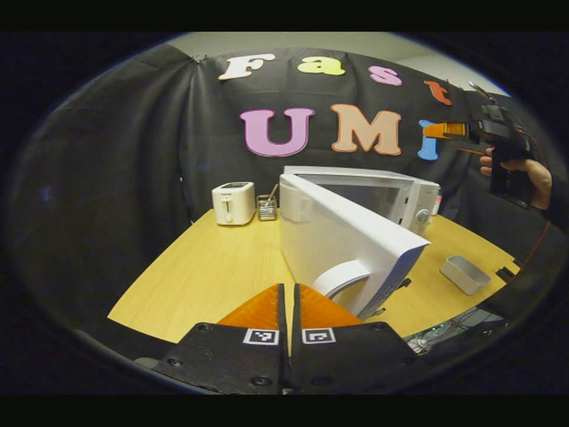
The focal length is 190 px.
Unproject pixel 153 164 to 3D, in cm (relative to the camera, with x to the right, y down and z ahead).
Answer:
(-54.9, -23.6, 62.8)

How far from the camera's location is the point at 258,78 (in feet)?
2.046

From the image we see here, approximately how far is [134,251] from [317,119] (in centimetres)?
98.2

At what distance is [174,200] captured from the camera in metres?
0.795

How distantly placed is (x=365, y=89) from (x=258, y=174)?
0.692 metres

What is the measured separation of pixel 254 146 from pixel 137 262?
29.73 inches

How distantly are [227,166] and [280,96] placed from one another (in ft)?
1.409

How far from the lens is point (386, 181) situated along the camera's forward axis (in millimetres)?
381

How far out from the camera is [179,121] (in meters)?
0.693

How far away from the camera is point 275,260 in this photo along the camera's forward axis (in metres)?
0.439

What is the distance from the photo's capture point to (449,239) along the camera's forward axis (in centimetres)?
49.3

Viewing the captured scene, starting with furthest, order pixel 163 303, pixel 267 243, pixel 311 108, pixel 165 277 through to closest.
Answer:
pixel 311 108, pixel 267 243, pixel 165 277, pixel 163 303

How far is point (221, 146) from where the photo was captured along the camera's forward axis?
0.774 m

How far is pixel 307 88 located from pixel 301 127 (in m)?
0.217

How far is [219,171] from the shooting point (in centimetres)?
82.8

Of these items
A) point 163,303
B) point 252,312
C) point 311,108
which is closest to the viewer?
point 252,312

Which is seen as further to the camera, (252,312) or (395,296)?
(395,296)

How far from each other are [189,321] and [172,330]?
0.039 meters

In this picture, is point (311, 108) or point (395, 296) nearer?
point (395, 296)

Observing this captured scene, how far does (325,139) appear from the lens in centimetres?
75.5

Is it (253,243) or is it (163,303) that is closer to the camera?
(163,303)

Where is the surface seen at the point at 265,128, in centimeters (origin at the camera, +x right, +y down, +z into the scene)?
(-8.2, -41.4, 74.0)

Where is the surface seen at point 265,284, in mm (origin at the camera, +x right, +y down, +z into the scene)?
(-39, 160, 351)
